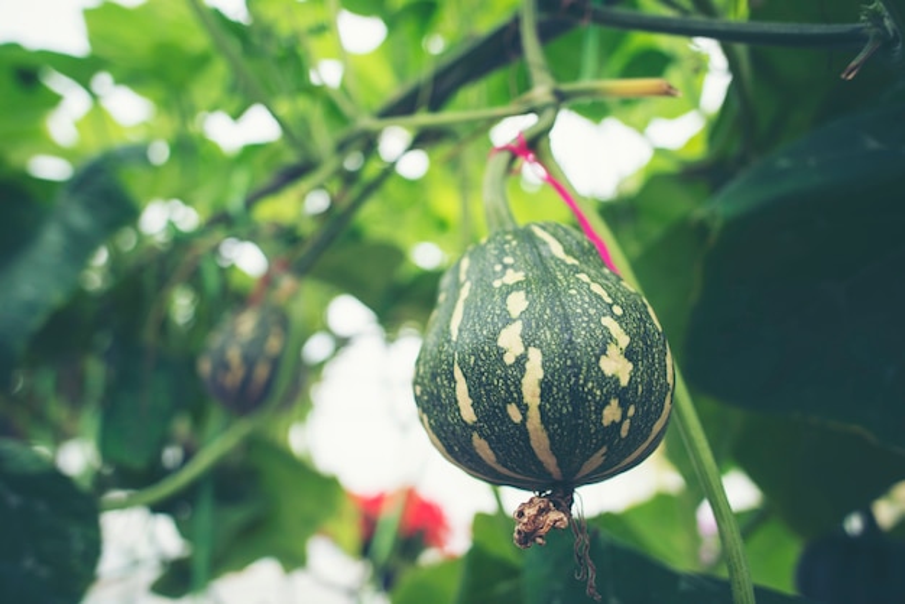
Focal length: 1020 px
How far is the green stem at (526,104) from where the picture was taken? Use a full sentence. In camera coordinates, the green stem at (526,104) has a depth of 44.5 centimetres.
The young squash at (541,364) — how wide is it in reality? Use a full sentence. The young squash at (541,364) is roughly 10.1 centimetres across.
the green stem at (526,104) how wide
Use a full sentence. Width-wise, the green stem at (526,104) comes in at 0.8 centimetres.
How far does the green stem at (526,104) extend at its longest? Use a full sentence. Measured along its longest side, the green stem at (526,104) is about 13.8 centimetres.
